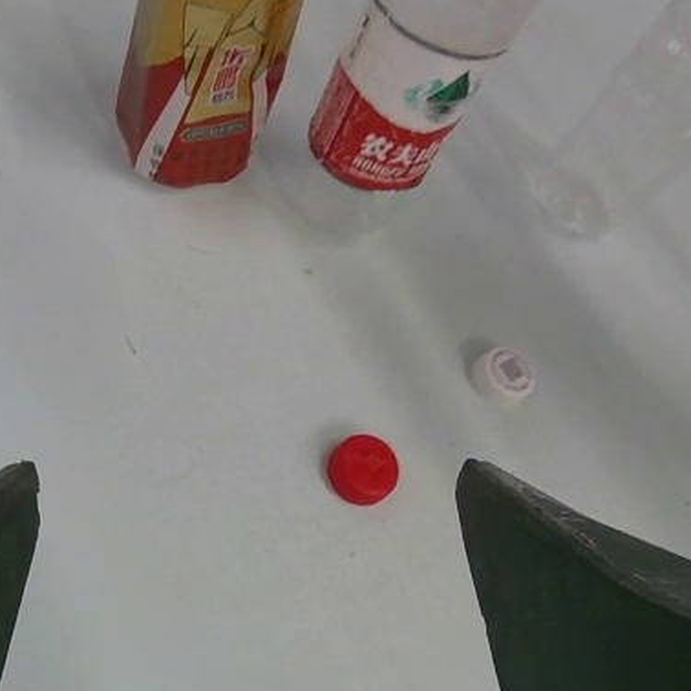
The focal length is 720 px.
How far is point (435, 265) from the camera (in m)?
0.40
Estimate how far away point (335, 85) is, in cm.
31.7
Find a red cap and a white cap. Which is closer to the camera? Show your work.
Red cap: at (362, 465), depth: about 32.0 cm
White cap: at (503, 381), depth: about 36.2 cm
Depths: 32.0 < 36.2
Closer to the camera: red cap
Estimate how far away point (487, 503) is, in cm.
13.2
